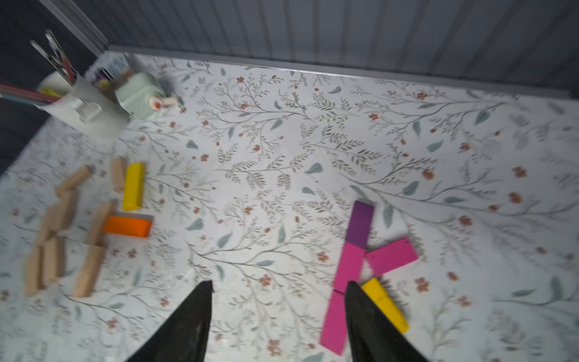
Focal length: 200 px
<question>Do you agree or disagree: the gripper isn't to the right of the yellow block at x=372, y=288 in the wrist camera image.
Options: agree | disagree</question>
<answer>agree</answer>
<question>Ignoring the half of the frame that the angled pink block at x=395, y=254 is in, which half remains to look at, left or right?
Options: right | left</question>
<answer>left</answer>
